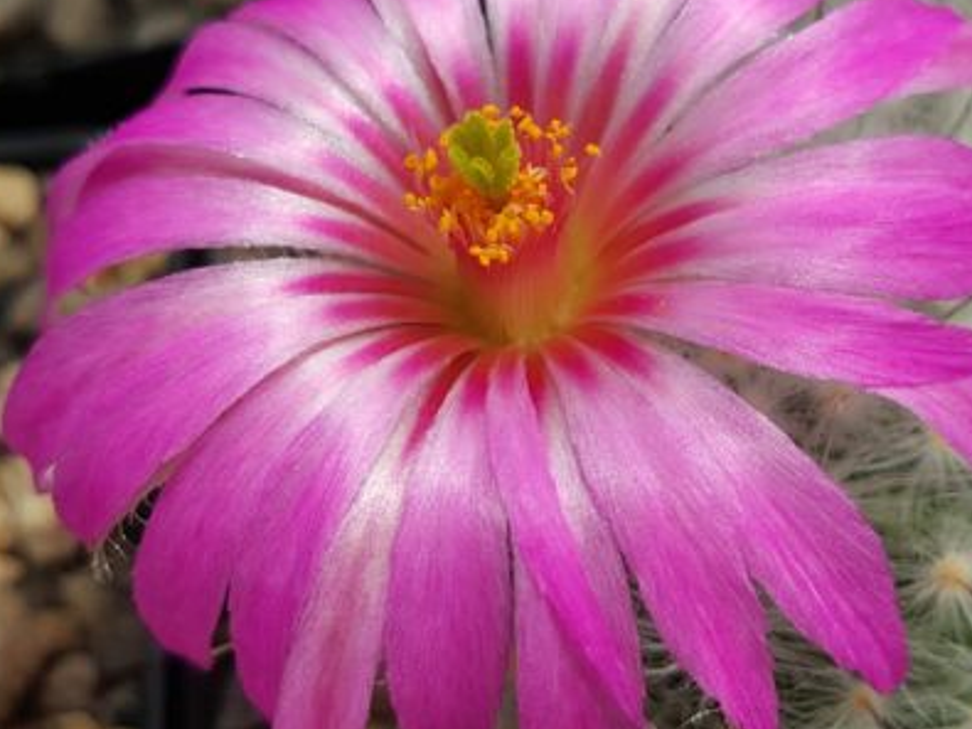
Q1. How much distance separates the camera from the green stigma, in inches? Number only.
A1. 4.4

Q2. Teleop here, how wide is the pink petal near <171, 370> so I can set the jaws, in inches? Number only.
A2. 0.3

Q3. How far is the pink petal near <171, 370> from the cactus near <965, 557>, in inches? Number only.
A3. 1.5

